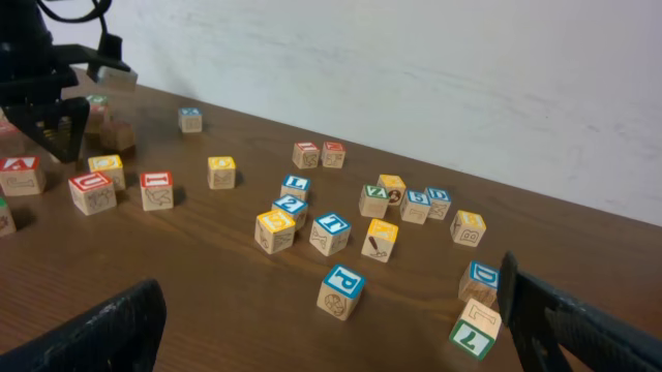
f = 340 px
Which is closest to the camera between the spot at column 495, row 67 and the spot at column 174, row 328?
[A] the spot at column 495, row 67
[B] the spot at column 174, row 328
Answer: [B]
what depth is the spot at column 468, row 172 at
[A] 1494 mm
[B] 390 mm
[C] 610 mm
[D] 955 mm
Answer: [C]
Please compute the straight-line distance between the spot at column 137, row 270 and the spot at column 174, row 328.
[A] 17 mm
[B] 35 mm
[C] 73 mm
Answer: [C]
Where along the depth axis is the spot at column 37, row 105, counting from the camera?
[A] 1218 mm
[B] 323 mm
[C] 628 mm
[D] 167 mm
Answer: [B]
